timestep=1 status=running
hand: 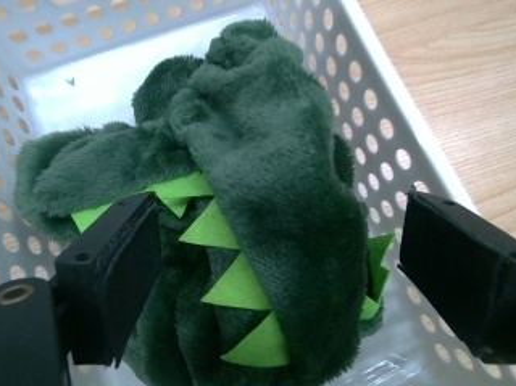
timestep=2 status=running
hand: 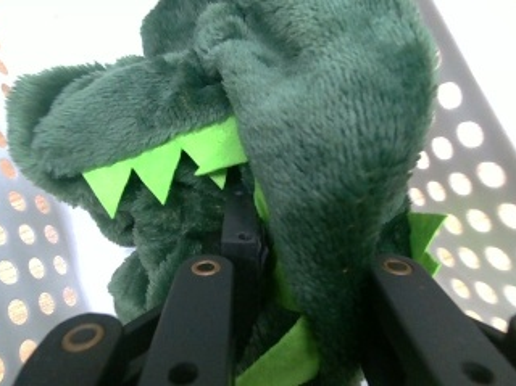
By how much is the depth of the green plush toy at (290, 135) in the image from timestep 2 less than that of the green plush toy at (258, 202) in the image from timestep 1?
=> 0.025 metres
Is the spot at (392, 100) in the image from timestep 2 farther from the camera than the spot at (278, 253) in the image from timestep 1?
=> No
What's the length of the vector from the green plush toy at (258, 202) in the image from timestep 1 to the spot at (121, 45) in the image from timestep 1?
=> Around 0.170 metres
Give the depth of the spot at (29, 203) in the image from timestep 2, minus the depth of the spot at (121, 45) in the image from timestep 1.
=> -0.068 metres
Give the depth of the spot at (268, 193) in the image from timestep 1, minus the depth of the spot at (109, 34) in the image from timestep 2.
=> -0.085 metres
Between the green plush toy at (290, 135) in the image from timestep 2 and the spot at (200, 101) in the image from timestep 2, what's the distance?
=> Around 0.030 metres
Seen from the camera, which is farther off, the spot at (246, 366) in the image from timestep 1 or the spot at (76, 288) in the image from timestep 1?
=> The spot at (246, 366) in the image from timestep 1
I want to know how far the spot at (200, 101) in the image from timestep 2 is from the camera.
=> Around 0.086 metres
